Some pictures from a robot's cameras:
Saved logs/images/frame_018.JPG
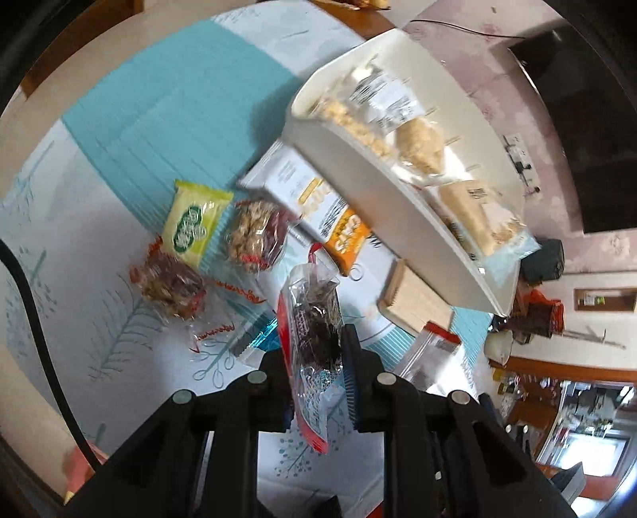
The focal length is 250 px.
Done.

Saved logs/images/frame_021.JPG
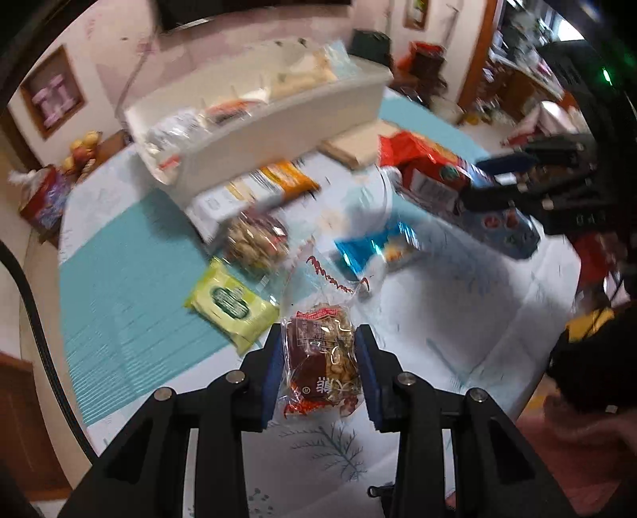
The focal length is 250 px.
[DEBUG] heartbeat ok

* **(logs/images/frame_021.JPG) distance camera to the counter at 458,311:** 0.19m
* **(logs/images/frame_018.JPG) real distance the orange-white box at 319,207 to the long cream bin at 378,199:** 0.05m
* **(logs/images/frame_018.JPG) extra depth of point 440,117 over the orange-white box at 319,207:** 0.09m
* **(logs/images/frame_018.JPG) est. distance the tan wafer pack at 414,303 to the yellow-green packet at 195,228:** 0.21m
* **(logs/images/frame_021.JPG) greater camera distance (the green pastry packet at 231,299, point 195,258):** point 195,258
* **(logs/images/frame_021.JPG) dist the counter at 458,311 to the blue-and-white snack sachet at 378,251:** 0.09m
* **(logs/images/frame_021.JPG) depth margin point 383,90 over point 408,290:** 0.05m
